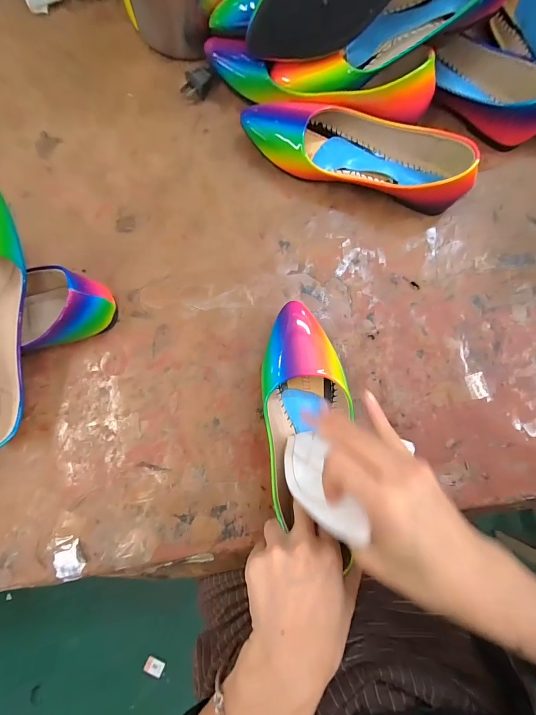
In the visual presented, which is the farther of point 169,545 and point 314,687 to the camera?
point 169,545

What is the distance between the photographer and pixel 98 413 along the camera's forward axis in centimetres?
34.1

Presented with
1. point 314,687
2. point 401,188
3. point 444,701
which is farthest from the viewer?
point 401,188

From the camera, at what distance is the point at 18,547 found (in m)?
0.32

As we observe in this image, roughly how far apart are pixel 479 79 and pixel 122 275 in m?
0.48

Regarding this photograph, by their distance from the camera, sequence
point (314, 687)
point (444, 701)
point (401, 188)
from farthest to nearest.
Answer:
1. point (401, 188)
2. point (444, 701)
3. point (314, 687)

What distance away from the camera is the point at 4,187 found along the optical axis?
356mm

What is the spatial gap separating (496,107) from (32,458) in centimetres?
63.0

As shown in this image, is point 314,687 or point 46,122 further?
point 46,122

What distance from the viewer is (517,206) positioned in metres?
0.38

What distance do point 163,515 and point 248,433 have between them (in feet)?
0.39

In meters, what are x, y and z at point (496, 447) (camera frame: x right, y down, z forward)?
(0.244, 0.096, 0.344)

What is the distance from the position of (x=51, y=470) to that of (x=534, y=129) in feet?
2.08

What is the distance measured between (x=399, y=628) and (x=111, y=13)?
0.75m

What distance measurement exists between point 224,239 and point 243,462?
9.71 inches

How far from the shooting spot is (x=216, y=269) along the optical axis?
359 millimetres

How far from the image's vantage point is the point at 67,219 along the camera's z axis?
353mm

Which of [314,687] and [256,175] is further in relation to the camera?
[256,175]

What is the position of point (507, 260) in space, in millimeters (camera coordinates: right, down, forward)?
(276, -112, 371)

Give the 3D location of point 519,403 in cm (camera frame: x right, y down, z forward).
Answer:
(27.5, 5.1, 35.2)

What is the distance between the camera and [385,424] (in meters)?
0.26

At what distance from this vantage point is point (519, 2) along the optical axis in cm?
38.5

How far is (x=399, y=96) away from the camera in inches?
13.74
